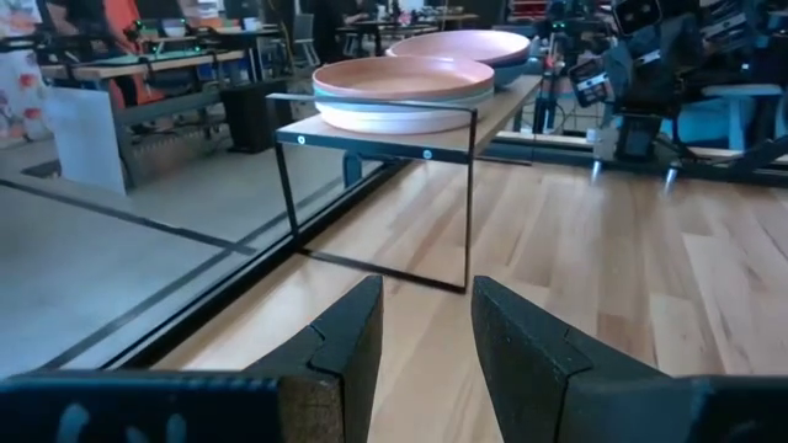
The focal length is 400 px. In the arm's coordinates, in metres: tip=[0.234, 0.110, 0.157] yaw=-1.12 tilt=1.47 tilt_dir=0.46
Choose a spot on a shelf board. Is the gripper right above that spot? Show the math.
Shelf board: at (504, 105)
Spot straight below the gripper: below the picture
Offset right in the picture: about 0.110 m
Offset up in the picture: about 0.383 m
Picture right, in the arm's axes = (cos(yaw), sin(yaw)) = (cos(-1.12), sin(-1.12)) = (0.436, -0.900)
Picture up, in the arm's axes = (-sin(yaw), cos(yaw)) = (0.900, 0.436)
Move = offset right * picture right + offset up * picture up = 0.110 * (0.436, -0.900) + 0.383 * (0.900, 0.436) = (0.393, 0.068) m
Goal = tip + move = (0.234, 0.110) + (0.393, 0.068) = (0.627, 0.178) m
Distance to move = sqrt(0.393^2 + 0.068^2) = 0.399 m
Lined up (within 0.02 m)? 0.399 >= 0.02, so no
